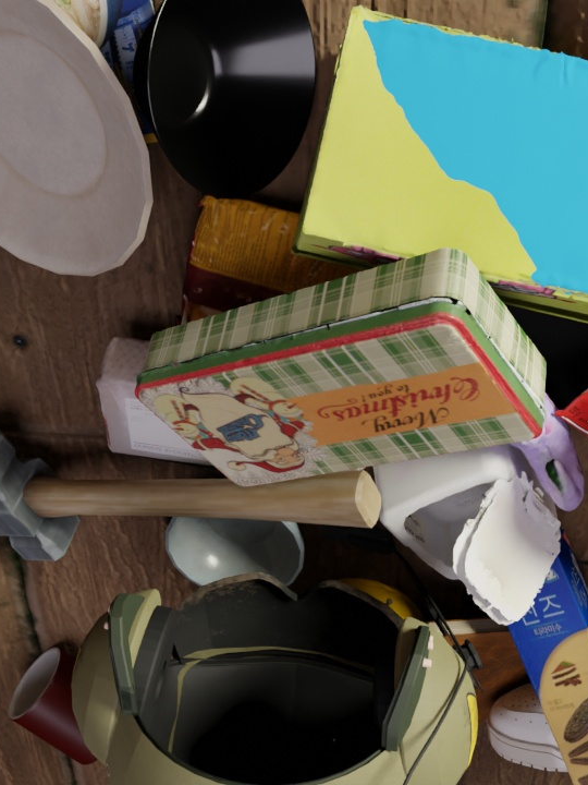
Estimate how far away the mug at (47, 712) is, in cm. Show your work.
Endpoints: (58, 645), (84, 764)
True span ≈ 11.3 cm
Span in pixels = √((84 - 58)² + (764 - 645)²) = 122 px
Focal length ≈ 1000 px
Distance = focal length × true span / span in pixels = 1000 × 11.3 / 122 = 92.6 cm
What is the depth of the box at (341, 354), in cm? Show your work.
Endpoints: (143, 403), (530, 338)
True span ≈ 21.3 cm
Span in pixels = √((530 - 143)² + (403 - 338)²) = 392 px
Distance = focal length × true span / span in pixels = 1000 × 21.3 / 392 = 54.3 cm
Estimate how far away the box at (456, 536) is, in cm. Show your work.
Endpoints: (373, 468), (533, 603)
True span ≈ 13.8 cm
Span in pixels = √((533 - 373)² + (603 - 468)²) = 209 px
Distance = focal length × true span / span in pixels = 1000 × 13.8 / 209 = 66.0 cm
